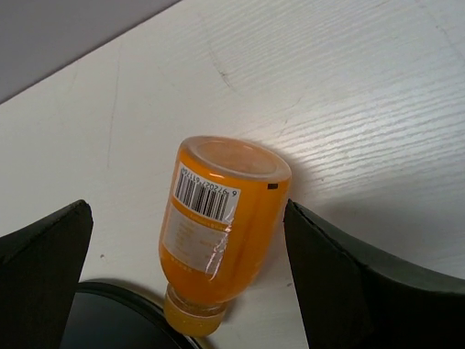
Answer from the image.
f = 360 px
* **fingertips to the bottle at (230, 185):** 3 cm
